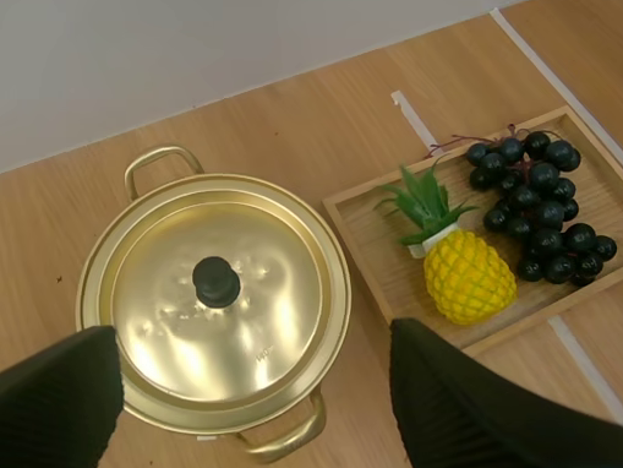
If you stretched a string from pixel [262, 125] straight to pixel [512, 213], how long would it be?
Approx. 23.6 centimetres.
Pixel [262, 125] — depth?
Approx. 45.3 centimetres.
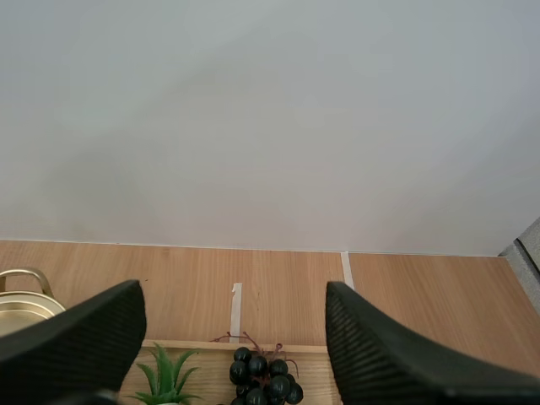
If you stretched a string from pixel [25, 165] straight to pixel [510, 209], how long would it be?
Approx. 62.2 centimetres.
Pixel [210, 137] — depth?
Approx. 34.9 centimetres.
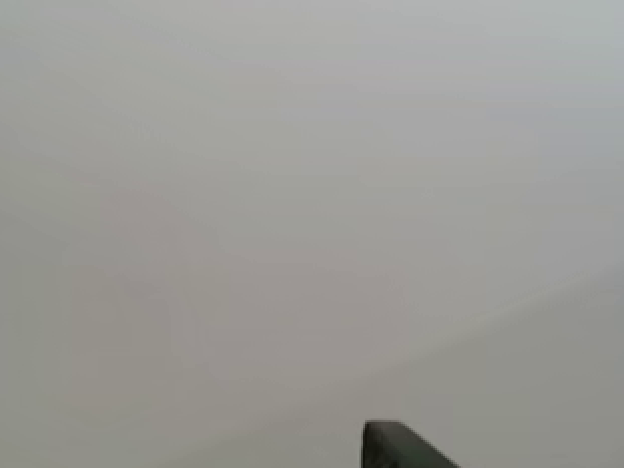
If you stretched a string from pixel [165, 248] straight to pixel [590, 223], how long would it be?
Approx. 20.2 centimetres.
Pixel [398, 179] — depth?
Approx. 35.8 centimetres.
